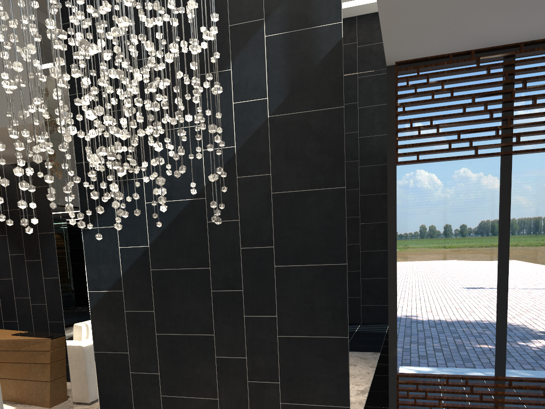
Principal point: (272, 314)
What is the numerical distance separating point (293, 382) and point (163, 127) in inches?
90.7

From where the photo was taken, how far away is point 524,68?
2.83 m

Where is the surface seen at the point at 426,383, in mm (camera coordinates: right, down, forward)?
(1102, 492, 3283)

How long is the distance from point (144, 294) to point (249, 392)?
1.24 meters

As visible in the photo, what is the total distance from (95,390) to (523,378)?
3.57 metres

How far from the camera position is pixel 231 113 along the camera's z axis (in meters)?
3.52

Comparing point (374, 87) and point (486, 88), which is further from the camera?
point (374, 87)

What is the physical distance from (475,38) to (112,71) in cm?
210

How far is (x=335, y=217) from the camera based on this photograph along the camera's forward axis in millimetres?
3405

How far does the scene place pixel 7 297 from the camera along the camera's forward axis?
19.9ft

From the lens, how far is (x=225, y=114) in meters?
3.53

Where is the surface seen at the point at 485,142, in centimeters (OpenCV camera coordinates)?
(141, -114, 304)

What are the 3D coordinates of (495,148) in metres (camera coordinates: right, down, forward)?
(1.47, -1.10, 3.03)

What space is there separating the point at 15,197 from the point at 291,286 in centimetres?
424

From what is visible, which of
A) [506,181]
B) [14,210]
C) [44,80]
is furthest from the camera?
[14,210]

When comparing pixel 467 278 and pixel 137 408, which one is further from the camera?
pixel 137 408

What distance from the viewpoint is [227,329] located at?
3796 millimetres

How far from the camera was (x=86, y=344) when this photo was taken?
423 cm

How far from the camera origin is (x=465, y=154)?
122 inches

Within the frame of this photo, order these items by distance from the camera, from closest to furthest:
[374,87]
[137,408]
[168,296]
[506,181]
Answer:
[506,181] → [374,87] → [168,296] → [137,408]

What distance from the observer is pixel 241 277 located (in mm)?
3693

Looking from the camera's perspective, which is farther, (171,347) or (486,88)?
(171,347)

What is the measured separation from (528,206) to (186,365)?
2.85 m
